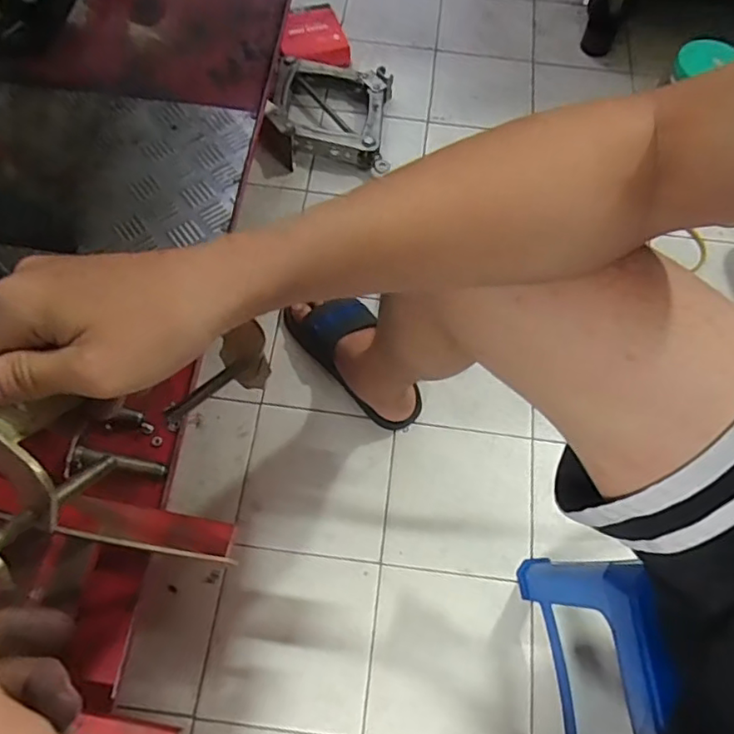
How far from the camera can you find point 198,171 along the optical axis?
774 mm

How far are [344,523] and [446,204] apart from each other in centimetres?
58.2

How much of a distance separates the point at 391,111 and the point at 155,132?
1.533 feet

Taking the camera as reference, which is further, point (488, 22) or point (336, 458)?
point (488, 22)

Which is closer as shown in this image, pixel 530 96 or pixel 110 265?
pixel 110 265

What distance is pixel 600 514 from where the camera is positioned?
447 millimetres

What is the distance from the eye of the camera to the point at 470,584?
746 millimetres

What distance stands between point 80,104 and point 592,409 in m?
0.781

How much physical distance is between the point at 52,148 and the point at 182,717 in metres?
0.743

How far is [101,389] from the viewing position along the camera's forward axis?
226 mm

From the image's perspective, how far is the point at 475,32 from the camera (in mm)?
1158

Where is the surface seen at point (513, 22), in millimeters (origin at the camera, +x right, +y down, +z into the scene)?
(301, -709, 1185)

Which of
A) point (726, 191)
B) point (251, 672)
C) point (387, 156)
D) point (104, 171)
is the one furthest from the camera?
point (387, 156)

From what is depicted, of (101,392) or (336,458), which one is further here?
(336,458)

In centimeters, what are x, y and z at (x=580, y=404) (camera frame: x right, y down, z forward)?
(14.0, 2.5, 37.6)

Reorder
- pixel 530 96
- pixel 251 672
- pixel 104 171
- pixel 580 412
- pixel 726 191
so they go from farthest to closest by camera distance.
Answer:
1. pixel 530 96
2. pixel 104 171
3. pixel 251 672
4. pixel 580 412
5. pixel 726 191

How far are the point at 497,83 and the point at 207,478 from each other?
0.925 m

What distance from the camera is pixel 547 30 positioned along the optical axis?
3.842 feet

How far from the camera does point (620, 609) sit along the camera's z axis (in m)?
0.525

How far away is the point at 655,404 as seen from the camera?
35.1cm

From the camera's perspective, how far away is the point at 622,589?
20.59 inches

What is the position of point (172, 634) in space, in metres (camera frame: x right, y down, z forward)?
(-0.239, 0.329, 0.704)

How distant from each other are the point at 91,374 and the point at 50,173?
0.688 meters
